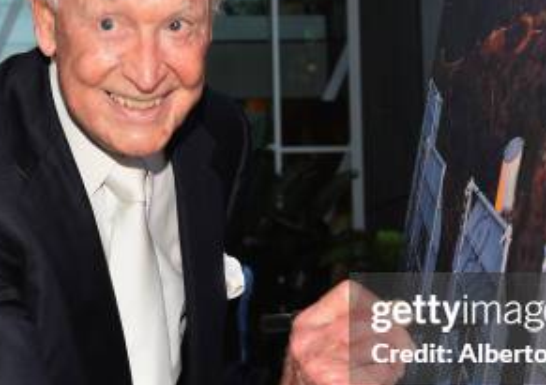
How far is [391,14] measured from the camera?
1256 cm

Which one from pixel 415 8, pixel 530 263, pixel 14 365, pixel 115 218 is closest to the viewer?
pixel 530 263

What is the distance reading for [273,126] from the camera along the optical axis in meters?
15.7

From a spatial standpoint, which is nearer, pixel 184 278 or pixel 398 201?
pixel 184 278

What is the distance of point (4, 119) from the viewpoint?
5.73 feet

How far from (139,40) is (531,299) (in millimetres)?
645

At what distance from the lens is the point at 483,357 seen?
51.8 inches

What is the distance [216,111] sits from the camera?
87.3 inches

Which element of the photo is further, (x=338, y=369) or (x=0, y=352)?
(x=0, y=352)

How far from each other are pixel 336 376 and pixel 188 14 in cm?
56

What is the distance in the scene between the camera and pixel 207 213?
2.00m

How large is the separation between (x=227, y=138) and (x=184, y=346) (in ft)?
1.37

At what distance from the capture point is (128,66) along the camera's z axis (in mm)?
1608

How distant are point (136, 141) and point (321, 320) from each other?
1.75ft

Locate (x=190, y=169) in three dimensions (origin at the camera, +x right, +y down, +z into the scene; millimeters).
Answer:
(-124, -34, 2027)

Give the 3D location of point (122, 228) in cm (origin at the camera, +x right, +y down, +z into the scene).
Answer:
(-20, 5, 183)

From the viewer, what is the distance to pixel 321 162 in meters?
13.3

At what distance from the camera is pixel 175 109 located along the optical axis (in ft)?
5.60

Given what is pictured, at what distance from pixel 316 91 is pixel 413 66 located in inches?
179

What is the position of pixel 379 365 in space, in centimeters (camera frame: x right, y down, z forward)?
(10, 16, 124)

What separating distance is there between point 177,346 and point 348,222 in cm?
1035

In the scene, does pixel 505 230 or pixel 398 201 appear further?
pixel 398 201

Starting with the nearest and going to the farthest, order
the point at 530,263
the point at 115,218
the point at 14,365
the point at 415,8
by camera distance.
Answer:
the point at 530,263, the point at 14,365, the point at 115,218, the point at 415,8
